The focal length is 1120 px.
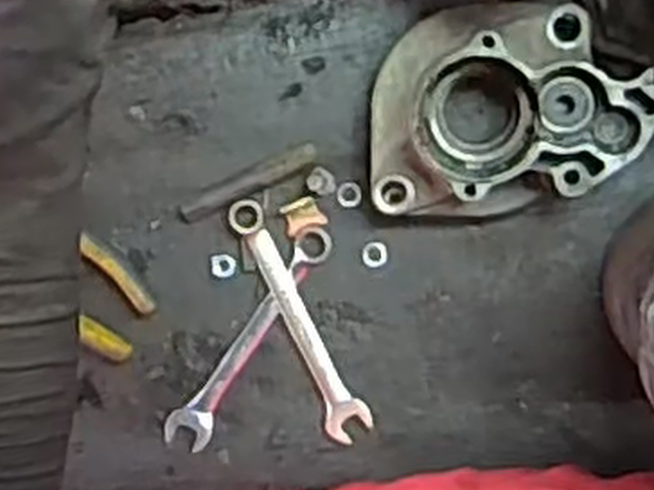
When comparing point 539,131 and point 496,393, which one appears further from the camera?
point 496,393

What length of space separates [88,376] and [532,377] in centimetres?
25.2

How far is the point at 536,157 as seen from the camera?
1.811ft

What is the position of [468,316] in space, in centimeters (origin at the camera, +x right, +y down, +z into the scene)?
(7.8, 4.0, 62.7)

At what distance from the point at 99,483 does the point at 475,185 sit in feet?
0.936

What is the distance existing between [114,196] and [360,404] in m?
0.181

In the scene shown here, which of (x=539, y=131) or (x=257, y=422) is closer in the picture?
(x=539, y=131)

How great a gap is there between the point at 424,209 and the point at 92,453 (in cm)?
24.4

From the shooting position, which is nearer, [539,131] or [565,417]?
[539,131]

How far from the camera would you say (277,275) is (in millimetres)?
625

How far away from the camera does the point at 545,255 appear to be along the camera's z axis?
0.613 meters

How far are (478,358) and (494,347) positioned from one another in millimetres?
11

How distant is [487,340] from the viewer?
0.626m

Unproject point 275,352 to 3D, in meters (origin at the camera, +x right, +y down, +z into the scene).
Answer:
(-0.029, 0.061, 0.635)

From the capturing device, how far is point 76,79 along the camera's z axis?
1.033 feet

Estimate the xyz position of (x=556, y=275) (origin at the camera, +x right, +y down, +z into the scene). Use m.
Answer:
(0.124, 0.017, 0.613)

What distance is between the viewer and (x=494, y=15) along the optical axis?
1.876 feet

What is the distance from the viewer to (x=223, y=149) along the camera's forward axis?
0.623 m

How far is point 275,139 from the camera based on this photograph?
2.021 feet

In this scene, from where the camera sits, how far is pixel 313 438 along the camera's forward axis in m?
0.632

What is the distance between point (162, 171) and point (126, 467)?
176 millimetres
